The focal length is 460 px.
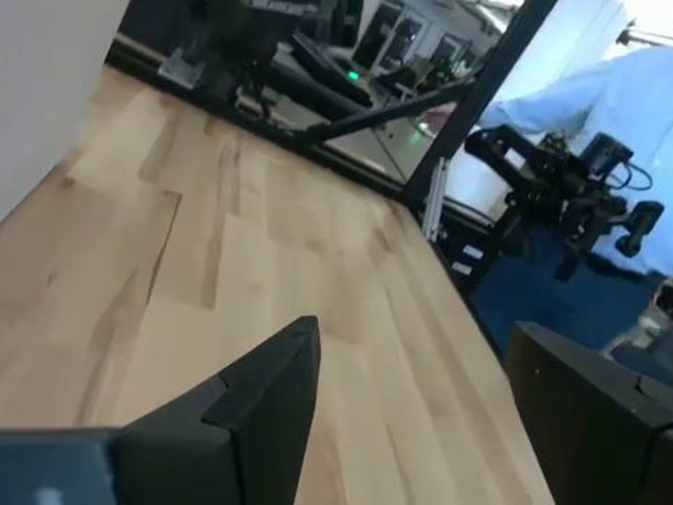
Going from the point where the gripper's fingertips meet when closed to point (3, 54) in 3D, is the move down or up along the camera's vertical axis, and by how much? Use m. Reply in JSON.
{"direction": "up", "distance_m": 0.100}

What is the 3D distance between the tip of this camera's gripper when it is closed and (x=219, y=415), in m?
0.058

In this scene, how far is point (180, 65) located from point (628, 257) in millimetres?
868

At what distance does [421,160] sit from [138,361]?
27.52 inches

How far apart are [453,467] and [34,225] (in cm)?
36.0

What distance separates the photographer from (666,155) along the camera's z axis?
83.1 cm

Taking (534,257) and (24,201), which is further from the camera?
(534,257)

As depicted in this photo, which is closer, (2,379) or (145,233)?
(2,379)

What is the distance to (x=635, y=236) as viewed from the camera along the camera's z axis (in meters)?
0.821

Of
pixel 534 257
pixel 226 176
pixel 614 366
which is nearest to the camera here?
pixel 614 366

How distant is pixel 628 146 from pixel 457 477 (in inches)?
32.07

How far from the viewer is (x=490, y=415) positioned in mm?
429

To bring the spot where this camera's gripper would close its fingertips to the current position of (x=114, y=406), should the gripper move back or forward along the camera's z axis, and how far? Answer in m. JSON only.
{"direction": "forward", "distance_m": 0.150}

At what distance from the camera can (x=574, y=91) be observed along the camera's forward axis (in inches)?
38.50

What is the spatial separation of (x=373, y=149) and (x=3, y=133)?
74.2 centimetres

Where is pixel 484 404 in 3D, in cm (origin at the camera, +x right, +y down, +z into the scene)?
(14.8, 15.2, 44.0)

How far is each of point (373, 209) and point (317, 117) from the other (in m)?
0.508

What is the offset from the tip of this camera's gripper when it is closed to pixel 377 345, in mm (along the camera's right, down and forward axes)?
(22, 70, 328)

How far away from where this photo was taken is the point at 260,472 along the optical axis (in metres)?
0.066

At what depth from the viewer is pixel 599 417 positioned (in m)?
0.067

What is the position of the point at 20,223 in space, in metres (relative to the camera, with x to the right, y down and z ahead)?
(-0.220, -0.020, 0.333)

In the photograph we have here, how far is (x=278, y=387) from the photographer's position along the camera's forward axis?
0.073m

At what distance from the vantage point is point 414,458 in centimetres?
33.5

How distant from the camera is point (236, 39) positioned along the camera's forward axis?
681mm

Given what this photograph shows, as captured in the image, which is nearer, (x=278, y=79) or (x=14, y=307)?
(x=14, y=307)

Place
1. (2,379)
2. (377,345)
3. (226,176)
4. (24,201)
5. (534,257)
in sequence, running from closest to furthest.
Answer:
1. (2,379)
2. (24,201)
3. (377,345)
4. (226,176)
5. (534,257)

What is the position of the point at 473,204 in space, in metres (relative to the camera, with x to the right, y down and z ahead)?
(0.312, -0.110, 1.010)
